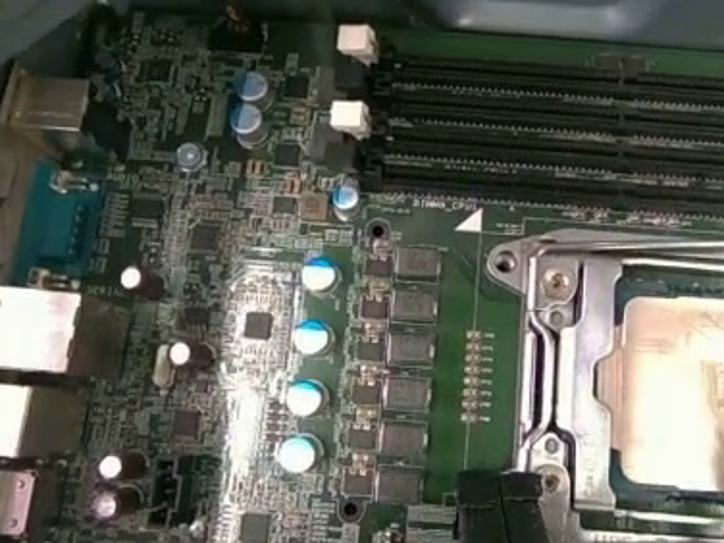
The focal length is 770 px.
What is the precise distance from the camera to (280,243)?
0.636 feet

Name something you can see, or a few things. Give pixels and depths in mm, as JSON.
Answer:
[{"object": "thin metal locking lever", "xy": [547, 380], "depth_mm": 177}, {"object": "grey cpu cover", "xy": [580, 357], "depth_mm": 176}]

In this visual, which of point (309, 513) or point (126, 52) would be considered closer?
point (309, 513)

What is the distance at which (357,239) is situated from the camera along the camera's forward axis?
0.631 ft

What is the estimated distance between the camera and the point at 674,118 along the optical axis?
0.188m

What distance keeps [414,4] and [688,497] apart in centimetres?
13.9

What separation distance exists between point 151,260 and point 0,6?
72 millimetres

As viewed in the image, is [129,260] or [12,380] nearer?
[12,380]

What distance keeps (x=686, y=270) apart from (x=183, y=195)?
127 millimetres

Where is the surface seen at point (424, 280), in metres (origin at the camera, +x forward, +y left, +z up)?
(0.185, -0.015, -0.002)

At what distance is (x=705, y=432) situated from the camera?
16.9 cm

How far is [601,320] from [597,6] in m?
0.081

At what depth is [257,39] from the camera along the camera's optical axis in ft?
0.670

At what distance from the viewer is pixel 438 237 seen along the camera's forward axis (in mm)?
190

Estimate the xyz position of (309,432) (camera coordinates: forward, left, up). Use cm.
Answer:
(18.4, 1.2, -3.7)

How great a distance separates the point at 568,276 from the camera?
0.587 ft

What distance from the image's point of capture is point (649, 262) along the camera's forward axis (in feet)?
0.590

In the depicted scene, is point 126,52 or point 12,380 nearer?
point 12,380
